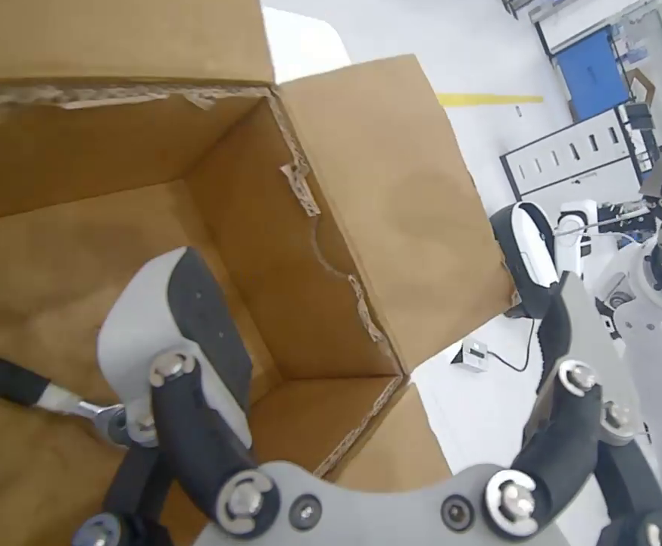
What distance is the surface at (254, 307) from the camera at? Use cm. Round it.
Roughly 35 centimeters
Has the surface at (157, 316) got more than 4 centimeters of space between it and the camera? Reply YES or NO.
YES
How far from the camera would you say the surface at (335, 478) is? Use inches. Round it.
Roughly 8 inches
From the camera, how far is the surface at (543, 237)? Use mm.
Roughly 1889 millimeters
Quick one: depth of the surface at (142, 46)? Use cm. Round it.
Roughly 18 centimeters
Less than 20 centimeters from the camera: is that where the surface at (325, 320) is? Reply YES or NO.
NO
